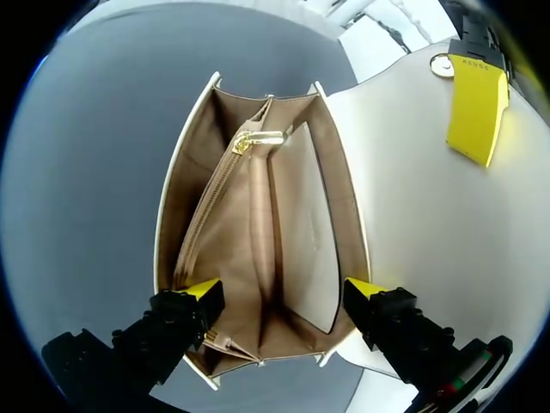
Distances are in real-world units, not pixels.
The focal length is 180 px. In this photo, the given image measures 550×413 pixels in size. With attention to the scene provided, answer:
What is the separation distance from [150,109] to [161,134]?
0.042 metres

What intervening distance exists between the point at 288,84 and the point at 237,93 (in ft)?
0.301

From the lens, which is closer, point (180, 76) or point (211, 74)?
point (180, 76)

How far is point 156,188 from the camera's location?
149 millimetres

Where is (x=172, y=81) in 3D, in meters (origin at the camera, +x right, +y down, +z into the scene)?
(-0.145, -0.170, 0.154)

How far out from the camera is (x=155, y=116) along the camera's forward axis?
14.7 cm

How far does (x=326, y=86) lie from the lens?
280 millimetres

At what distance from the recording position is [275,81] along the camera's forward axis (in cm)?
22.6

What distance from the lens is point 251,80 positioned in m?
0.207

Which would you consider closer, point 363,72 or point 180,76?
point 180,76

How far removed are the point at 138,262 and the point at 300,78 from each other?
1.148ft

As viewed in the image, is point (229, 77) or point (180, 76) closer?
point (180, 76)

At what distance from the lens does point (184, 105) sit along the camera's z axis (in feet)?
0.538

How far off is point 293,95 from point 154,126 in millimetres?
203

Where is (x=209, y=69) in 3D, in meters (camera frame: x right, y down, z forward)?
(-0.105, -0.201, 0.178)

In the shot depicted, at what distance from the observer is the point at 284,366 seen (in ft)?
0.639

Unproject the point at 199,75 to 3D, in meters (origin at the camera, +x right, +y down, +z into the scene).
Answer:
(-0.114, -0.185, 0.172)

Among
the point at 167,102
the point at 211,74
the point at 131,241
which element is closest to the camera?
the point at 131,241

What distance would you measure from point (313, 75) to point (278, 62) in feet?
0.236

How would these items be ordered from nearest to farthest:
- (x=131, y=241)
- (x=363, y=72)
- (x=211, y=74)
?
1. (x=131, y=241)
2. (x=211, y=74)
3. (x=363, y=72)

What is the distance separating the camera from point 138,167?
13.9 cm

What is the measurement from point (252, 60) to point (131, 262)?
31.9cm

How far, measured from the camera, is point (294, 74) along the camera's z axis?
0.246 m
